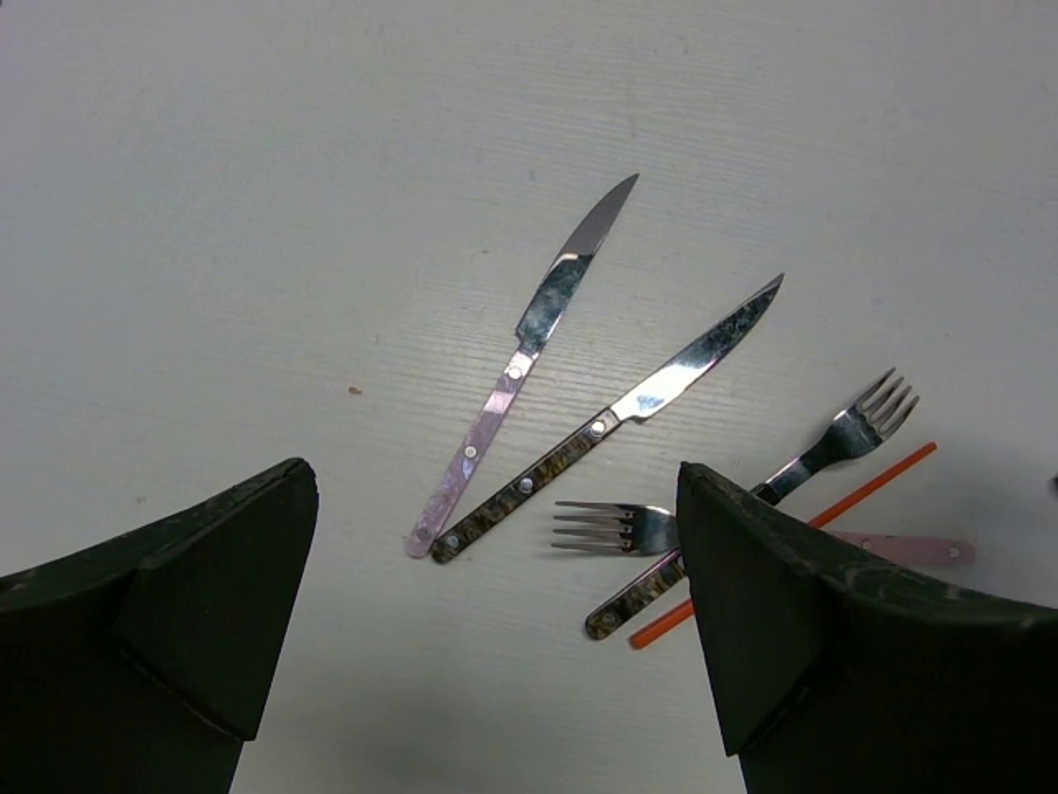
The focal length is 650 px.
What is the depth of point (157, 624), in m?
0.085
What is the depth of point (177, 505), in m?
0.324
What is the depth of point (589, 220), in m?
0.352
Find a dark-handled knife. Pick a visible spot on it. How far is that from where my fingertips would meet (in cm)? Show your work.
Where the fingertips would meet: at (493, 476), depth ~ 14.9 cm
Dark-handled knife: at (706, 351), depth ~ 33.9 cm
Forward = object depth - fingertip depth = 33.9 - 14.9 = 19.0 cm
Right of the fingertips ~ 10.5 cm
Down from the fingertips ~ -4.4 cm
Straight-line distance = sqrt(forward**2 + right**2 + down**2) = sqrt(19.0**2 + 10.5**2 + (-4.4)**2) = 22.1 cm
